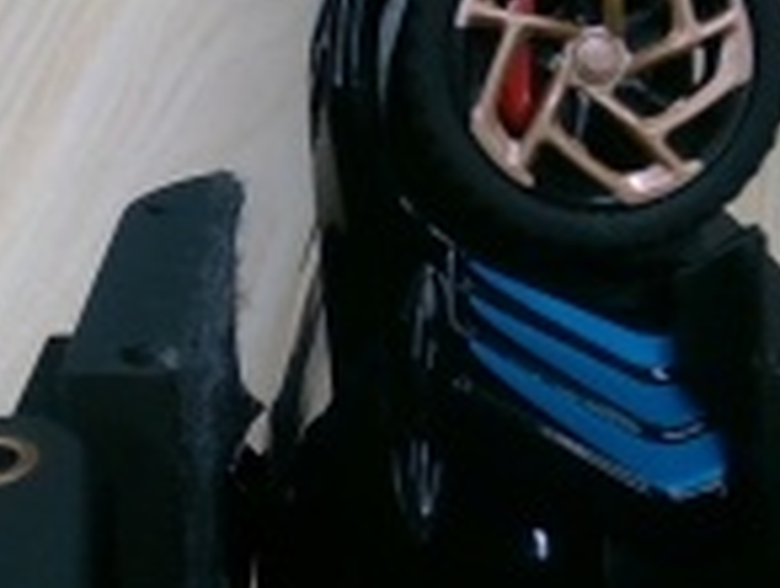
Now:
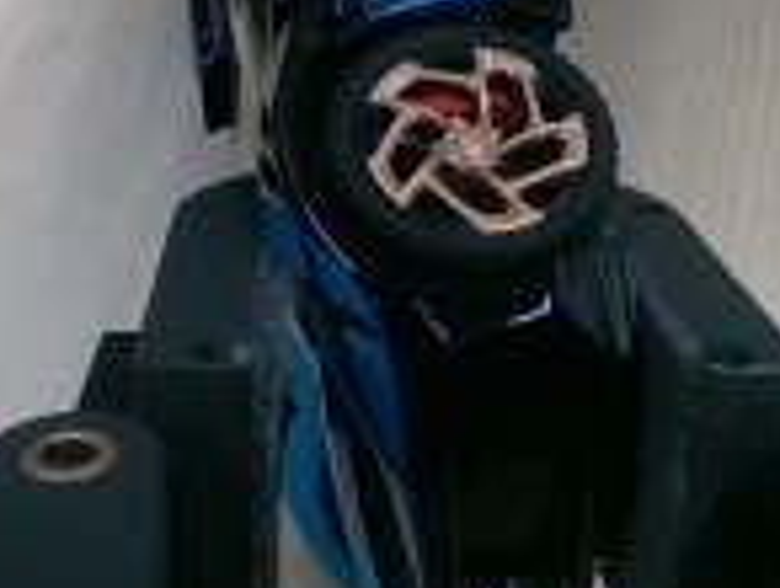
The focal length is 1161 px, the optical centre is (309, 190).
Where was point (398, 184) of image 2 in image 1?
moved
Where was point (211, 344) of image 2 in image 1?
on the gripper
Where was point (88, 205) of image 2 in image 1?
hidden
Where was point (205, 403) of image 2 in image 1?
on the gripper
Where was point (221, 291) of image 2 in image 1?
on the gripper
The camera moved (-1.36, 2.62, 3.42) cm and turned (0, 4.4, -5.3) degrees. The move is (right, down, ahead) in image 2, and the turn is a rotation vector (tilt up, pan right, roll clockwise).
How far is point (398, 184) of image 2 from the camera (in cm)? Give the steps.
Same point in image 1: it moved, so can't triangulate
Depth ≈ 7.7 cm
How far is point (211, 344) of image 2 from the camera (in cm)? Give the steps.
Same point in image 1: it moves with the camera, so can't triangulate
Depth ≈ 7.5 cm
